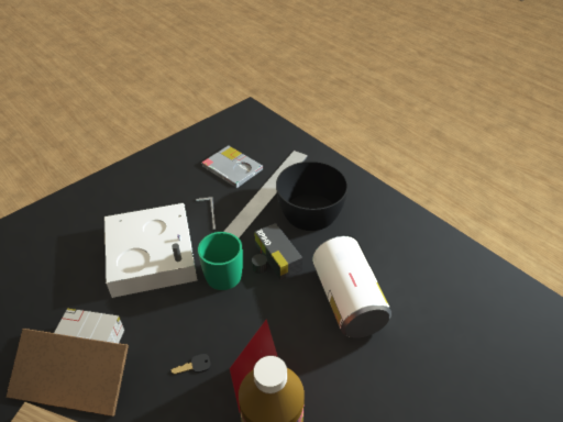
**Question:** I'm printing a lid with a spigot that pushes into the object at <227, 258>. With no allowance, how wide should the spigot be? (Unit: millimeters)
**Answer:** Roughly 53 millimeters

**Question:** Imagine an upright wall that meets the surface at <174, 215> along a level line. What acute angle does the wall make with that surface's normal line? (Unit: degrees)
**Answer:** Roughly 1°

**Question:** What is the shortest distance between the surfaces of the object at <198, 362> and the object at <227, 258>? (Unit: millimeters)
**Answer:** Roughly 98 millimeters

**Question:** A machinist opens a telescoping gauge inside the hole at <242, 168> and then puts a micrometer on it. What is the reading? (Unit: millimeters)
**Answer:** Roughly 31 millimeters

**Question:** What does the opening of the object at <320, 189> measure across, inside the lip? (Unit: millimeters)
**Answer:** Roughly 104 millimeters

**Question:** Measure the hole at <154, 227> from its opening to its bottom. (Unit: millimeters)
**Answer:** Roughly 3 millimeters

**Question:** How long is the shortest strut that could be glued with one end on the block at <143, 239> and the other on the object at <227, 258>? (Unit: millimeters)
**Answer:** Roughly 9 millimeters

